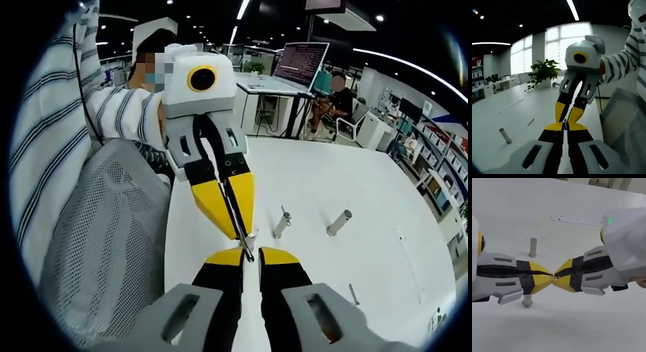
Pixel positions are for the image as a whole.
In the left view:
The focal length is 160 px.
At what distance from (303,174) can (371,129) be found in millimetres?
3161

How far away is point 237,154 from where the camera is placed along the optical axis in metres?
0.136

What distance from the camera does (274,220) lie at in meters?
0.287

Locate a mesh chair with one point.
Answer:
(110, 243)

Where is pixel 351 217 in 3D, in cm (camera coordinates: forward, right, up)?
(22.6, 19.4, -6.8)

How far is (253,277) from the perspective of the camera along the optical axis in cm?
20.4

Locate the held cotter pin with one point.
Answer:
(249, 254)

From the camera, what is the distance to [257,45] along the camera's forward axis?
381.1cm

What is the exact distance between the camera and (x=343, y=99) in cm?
156.6

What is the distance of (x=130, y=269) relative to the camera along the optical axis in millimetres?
160

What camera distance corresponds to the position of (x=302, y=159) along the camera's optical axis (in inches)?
18.13

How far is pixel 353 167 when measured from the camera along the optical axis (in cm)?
47.9

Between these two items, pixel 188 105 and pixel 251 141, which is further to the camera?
pixel 251 141

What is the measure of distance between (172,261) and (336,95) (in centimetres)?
232.8

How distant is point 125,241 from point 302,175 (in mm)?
424

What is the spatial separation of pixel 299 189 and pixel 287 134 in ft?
1.815

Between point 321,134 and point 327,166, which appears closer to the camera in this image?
point 327,166

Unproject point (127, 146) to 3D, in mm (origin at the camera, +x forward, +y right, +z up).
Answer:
(208, -200, 56)
